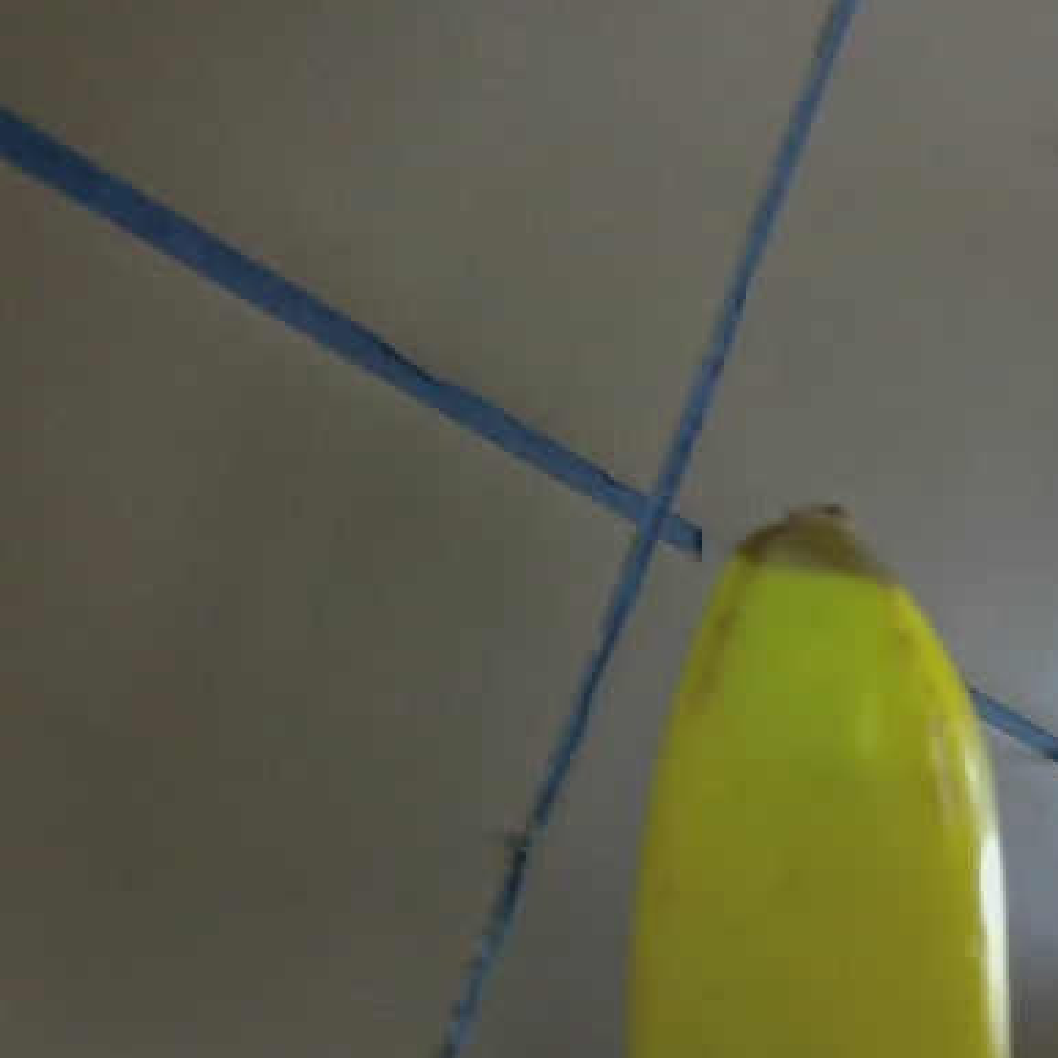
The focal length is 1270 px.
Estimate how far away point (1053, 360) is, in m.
0.574
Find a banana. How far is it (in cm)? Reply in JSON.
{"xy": [820, 903], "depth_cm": 11.0}
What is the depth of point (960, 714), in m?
0.122
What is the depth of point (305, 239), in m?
0.332
